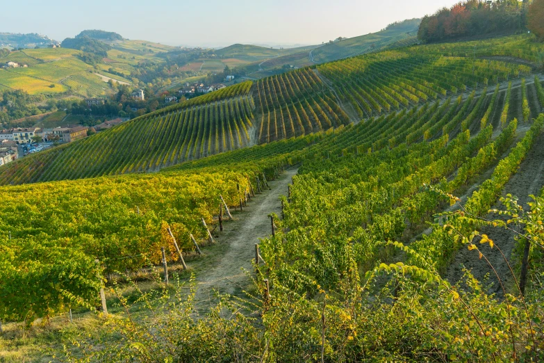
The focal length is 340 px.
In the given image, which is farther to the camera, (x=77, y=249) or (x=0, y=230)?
(x=0, y=230)

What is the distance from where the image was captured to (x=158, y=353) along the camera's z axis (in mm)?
7648

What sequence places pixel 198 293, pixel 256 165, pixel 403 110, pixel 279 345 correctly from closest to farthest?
pixel 279 345, pixel 198 293, pixel 256 165, pixel 403 110

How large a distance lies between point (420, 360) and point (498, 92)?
196 feet

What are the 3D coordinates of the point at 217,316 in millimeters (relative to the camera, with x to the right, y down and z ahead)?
(-1252, 3107, 7891)

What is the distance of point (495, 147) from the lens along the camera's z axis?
1121 inches

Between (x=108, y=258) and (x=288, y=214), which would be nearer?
(x=108, y=258)

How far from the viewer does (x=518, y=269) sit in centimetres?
1148

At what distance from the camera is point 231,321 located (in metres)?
8.27

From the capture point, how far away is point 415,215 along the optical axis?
17344mm

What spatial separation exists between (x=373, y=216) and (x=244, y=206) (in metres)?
11.8

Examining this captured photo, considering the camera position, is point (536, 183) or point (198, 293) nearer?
point (198, 293)

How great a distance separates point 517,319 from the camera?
5883 mm

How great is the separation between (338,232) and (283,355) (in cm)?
1000

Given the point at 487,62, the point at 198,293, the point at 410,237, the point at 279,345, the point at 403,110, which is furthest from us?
the point at 487,62

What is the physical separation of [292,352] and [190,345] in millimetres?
2410

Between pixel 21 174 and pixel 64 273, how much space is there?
84.8m

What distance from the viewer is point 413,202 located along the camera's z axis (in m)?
16.9

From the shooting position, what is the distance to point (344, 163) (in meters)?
32.7

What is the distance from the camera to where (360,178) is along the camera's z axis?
82.2 ft

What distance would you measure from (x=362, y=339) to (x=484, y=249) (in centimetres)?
1066

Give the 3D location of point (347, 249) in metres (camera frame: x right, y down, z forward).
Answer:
(2.51, 2.27, 11.31)

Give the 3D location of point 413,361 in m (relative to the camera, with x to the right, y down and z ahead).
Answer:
(2.53, 3.22, 6.09)
